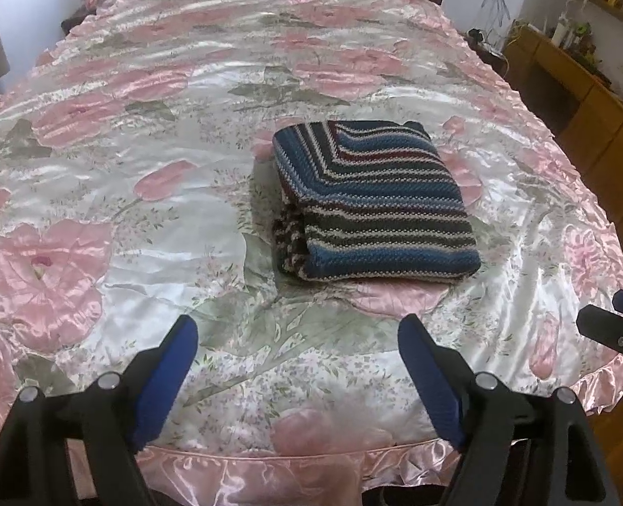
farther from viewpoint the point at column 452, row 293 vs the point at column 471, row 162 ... The point at column 471, row 162
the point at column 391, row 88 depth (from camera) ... 66.5 centimetres
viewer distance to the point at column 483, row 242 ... 42.6 centimetres
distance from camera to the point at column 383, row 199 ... 38.6 centimetres
